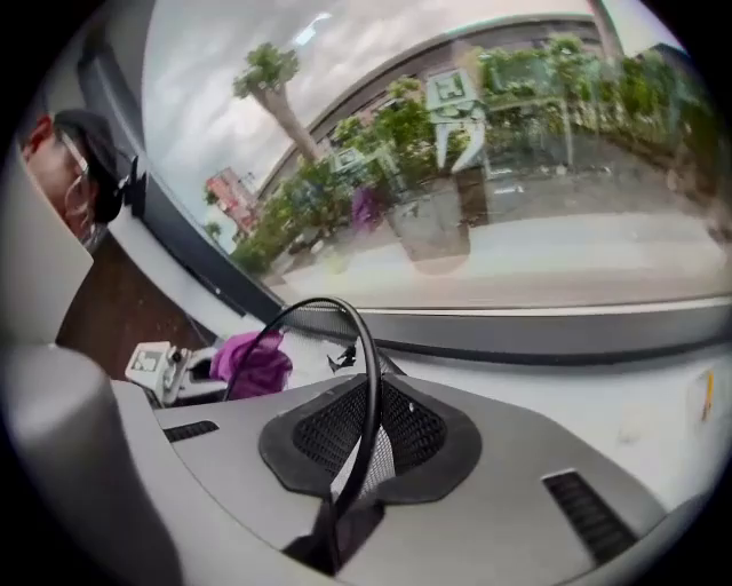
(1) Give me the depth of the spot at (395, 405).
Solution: about 8.8 centimeters
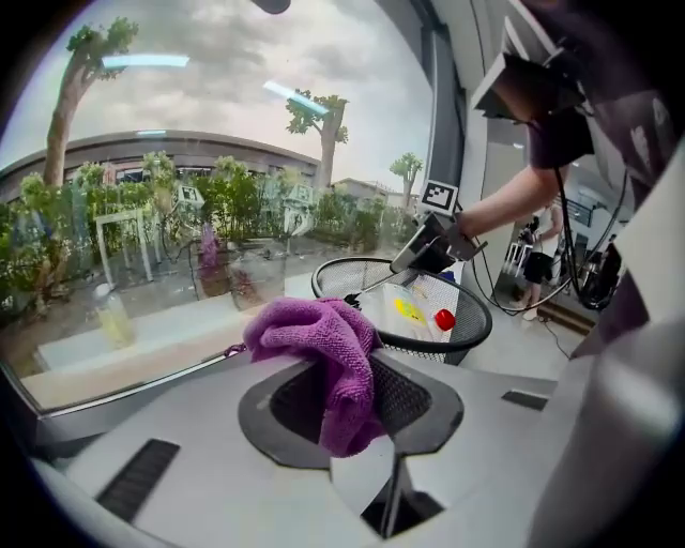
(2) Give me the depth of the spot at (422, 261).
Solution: about 28.4 centimeters
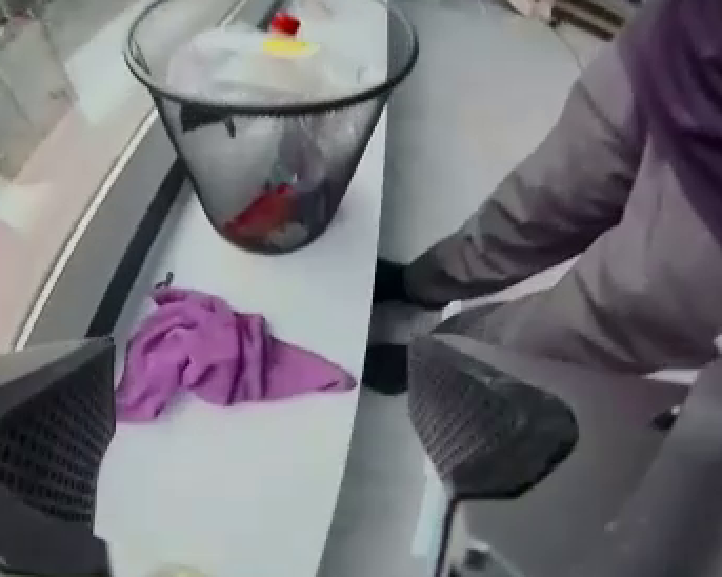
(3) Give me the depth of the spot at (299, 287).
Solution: about 36.2 centimeters
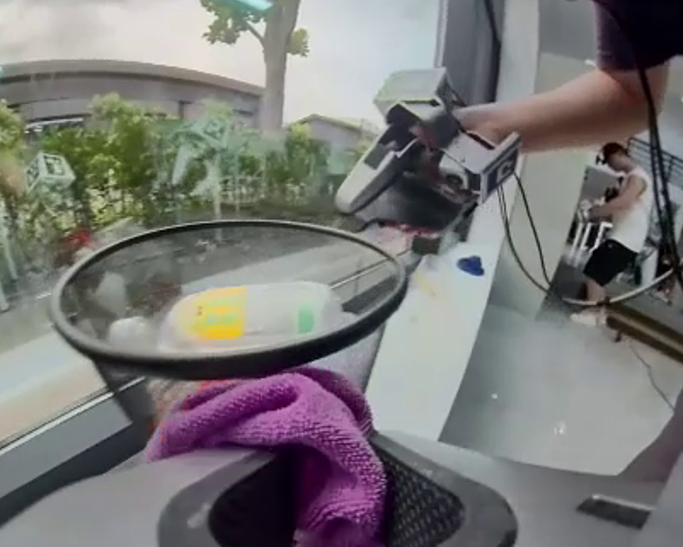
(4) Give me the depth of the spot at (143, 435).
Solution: about 21.9 centimeters
